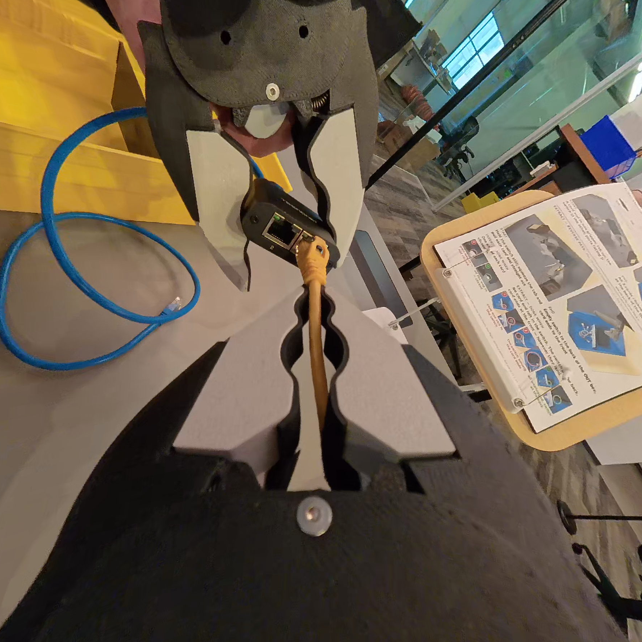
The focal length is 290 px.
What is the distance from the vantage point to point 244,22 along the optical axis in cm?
10.5

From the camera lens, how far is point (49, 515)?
19.6 cm

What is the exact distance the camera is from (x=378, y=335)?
100 mm

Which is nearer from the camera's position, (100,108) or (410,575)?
(410,575)

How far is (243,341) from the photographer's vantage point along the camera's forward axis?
0.095m

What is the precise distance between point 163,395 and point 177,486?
2.6 centimetres

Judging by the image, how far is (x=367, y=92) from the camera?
0.442 feet

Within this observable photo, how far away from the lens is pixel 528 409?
1.279ft

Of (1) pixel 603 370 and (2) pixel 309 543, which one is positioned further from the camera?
(1) pixel 603 370

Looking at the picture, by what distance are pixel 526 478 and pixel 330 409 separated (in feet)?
0.140

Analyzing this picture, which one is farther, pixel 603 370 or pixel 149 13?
pixel 603 370

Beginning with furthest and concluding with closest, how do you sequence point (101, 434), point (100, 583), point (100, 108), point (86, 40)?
point (100, 108)
point (86, 40)
point (101, 434)
point (100, 583)

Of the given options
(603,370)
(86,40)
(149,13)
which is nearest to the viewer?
(149,13)

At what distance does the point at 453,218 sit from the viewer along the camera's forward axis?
467.1cm

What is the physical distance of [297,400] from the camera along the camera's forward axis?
7.6 centimetres

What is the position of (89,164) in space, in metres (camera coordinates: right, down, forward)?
(-0.194, -0.130, 0.234)

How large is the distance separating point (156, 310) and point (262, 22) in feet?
0.882

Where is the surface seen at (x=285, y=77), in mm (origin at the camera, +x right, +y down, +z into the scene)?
(-15, -101, 118)

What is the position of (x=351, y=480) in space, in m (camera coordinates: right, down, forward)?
(0.034, 0.185, 0.342)

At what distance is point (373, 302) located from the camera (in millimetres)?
601

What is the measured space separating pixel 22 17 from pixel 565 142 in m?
1.834

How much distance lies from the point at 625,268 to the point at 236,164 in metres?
0.572

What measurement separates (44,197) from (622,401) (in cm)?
63.2
